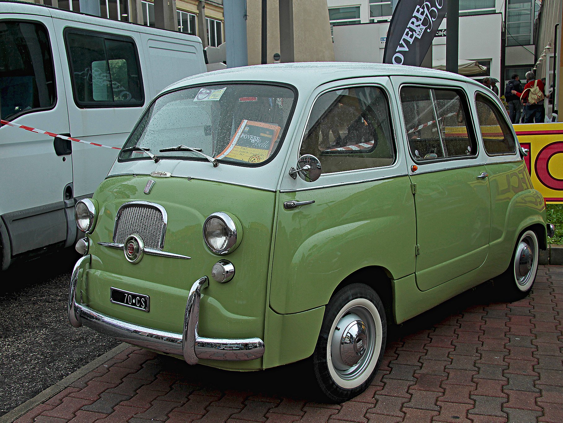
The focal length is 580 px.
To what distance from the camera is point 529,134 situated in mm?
7514

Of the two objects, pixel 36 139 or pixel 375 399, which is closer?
pixel 375 399

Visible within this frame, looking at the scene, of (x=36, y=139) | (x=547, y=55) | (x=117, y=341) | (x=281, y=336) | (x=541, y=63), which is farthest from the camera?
(x=541, y=63)

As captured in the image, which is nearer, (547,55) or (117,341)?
(117,341)

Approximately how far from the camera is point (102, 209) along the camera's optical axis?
3617 millimetres

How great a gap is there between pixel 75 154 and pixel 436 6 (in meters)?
6.36

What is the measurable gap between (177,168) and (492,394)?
235cm

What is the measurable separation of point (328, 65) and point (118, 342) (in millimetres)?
2615

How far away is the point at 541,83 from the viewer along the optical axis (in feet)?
52.3

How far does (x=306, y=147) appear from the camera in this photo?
132 inches

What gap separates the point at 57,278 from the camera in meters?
6.20

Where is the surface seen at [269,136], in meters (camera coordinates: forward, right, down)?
(3.35, -0.07, -0.43)

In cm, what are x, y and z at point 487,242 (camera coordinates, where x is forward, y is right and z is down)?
(468, 165, 25)

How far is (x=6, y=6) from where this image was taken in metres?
5.31

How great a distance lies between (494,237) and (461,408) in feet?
5.83

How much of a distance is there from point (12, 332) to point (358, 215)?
3.09m

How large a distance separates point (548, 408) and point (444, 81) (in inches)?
95.3

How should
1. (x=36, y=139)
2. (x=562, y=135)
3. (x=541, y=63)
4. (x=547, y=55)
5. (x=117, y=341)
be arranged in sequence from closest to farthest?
(x=117, y=341) → (x=36, y=139) → (x=562, y=135) → (x=547, y=55) → (x=541, y=63)

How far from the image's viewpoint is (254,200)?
308 centimetres

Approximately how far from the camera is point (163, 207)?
3296 mm

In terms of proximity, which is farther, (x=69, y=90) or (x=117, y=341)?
(x=69, y=90)

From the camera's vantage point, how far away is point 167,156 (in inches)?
142

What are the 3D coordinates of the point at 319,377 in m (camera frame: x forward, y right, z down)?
(3.32, 0.21, 0.94)
